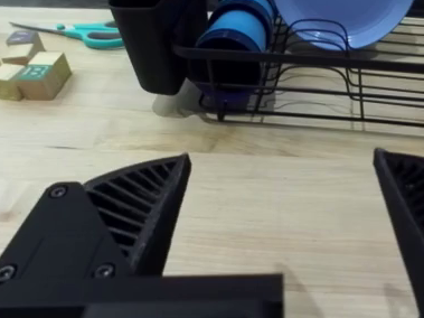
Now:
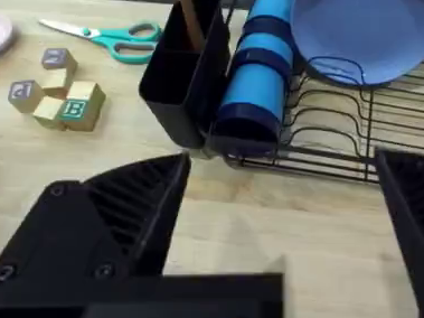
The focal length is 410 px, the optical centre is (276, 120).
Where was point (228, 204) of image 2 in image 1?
[206, 154]
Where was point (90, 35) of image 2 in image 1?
[63, 29]
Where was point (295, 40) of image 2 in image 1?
[276, 3]
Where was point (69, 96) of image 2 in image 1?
[31, 63]
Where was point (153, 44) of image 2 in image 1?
hidden
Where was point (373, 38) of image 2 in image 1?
out of view
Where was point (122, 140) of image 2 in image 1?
[86, 106]
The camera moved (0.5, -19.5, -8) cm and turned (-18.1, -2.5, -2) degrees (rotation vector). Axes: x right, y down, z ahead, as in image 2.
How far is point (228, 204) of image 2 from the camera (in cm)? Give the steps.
Same point in image 1: (206, 154)
Lens distortion: small
Corrected for the turn = (206, 154) rotated by (18.1, 2.5, 2) degrees = (224, 21)
Disparity in y = 21 - 204 = -183 px
Pixels from centre = 21 - 120 = -99 px
Depth = (focal length * move down - pixels from centre * move ahead) / disparity = (410 * (-19.5) - (-99) * (-8)) / (-183) = (-7995 - 792) / (-183) = -8787 / (-183) = 48.0 cm
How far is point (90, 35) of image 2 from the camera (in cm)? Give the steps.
Same point in image 1: (63, 29)
Lens distortion: small
Corrected for the turn = (63, 29) rotated by (18.1, 2.5, 2) degrees = (64, -127)
Disparity in y = -127 - 35 = -162 px
Pixels from centre = -127 - 120 = -247 px
Depth = (focal length * move down - pixels from centre * move ahead) / disparity = (410 * (-19.5) - (-247) * (-8)) / (-162) = (-7995 - 1976) / (-162) = -9971 / (-162) = 61.5 cm
